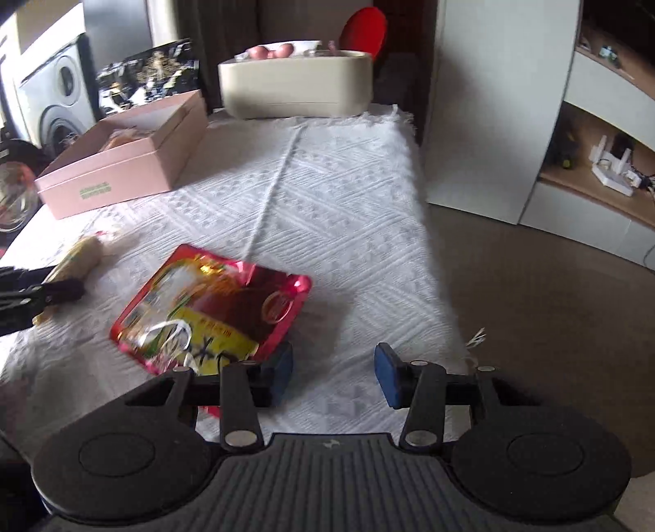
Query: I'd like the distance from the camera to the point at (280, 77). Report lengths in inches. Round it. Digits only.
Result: 15
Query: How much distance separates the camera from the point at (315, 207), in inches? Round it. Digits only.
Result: 10
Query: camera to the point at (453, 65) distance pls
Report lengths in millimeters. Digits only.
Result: 724
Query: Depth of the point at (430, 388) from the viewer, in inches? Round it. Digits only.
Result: 3
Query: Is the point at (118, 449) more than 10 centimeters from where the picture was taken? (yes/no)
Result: No.
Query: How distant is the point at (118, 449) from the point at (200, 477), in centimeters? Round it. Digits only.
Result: 2
